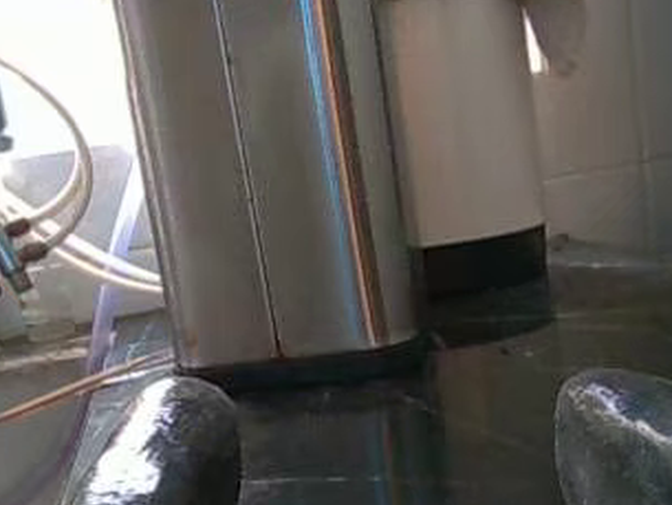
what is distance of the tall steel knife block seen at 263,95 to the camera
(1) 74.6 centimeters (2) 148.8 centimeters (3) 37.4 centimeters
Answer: 3
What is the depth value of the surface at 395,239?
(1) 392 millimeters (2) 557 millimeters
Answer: 1
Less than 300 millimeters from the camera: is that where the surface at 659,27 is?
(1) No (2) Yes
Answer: 1
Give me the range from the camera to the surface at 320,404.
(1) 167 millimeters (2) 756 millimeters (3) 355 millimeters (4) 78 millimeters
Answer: 3
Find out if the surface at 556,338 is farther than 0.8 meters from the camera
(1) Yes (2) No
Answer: 2
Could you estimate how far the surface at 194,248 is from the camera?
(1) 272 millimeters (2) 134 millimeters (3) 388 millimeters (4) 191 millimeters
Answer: 3
